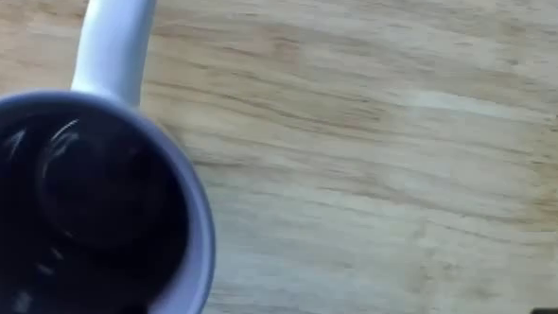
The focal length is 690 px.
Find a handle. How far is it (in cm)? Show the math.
Location: (117, 25)
Edges: (83, 24), (149, 36)
Span in pixels = √((149 − 83)² + (36 − 24)²) = 67 px
Physical span ≈ 1.9 cm
Depth = focal length × physical span / span in pixels = 690 × 1.9 / 67 = 19.6 cm
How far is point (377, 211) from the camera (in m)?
0.317
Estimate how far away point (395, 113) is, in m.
0.306
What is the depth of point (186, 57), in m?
0.295
